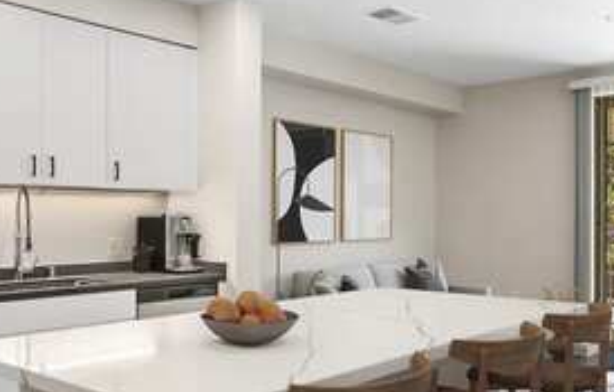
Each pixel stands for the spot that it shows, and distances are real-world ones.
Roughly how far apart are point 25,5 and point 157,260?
169 cm

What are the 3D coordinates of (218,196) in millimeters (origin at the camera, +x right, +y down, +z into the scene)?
(-568, 3, 4613)

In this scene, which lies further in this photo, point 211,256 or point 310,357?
point 211,256

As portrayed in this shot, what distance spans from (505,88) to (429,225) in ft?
5.19

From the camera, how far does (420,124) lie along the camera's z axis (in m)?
7.71

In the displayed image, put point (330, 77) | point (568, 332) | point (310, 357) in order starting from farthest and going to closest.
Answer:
point (330, 77) > point (568, 332) > point (310, 357)

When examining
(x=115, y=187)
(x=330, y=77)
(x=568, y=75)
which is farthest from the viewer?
(x=568, y=75)

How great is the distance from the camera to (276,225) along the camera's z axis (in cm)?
591

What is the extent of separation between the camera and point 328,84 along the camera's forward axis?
6.02 metres

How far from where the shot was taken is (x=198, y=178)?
4.65 metres

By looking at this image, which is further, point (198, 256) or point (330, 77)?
point (330, 77)

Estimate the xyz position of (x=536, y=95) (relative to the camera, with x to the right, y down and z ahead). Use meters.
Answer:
(2.20, -0.96, 7.23)

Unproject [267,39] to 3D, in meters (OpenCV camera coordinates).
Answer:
(-0.30, -1.15, 5.40)

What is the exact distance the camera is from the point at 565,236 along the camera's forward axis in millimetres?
6983

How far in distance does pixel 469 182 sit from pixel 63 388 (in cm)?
645

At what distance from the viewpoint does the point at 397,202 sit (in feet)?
24.0

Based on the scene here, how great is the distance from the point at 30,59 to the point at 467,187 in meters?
5.03

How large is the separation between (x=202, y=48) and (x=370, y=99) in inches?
96.7

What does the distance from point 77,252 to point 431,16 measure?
2.81 metres

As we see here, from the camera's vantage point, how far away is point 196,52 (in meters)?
4.70

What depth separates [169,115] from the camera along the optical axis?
14.8 ft

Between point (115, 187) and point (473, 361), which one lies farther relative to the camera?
point (115, 187)

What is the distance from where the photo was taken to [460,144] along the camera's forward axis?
306 inches
